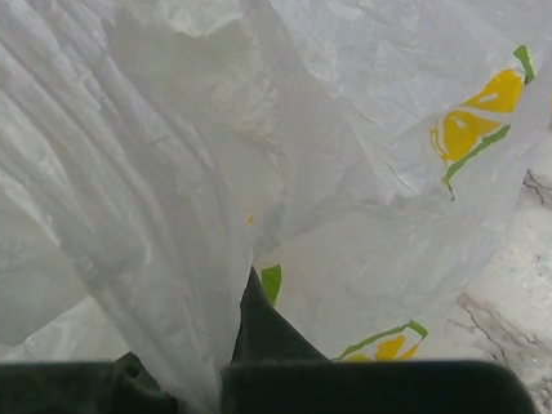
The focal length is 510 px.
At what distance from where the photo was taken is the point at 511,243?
0.294 meters

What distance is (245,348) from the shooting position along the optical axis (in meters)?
0.085

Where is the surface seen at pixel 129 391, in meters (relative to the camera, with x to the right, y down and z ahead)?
(-0.012, 0.015, 0.041)

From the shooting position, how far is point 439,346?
11.92 inches

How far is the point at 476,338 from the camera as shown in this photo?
0.299 meters

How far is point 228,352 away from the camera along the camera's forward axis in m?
0.084

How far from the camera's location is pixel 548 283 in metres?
0.291

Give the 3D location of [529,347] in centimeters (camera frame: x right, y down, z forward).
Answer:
(14.5, 8.0, 29.3)

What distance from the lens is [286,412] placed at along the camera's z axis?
32 mm

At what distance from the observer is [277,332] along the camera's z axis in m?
0.093

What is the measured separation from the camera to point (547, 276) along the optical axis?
291mm

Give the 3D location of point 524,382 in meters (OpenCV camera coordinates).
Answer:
(0.142, 0.101, 0.294)
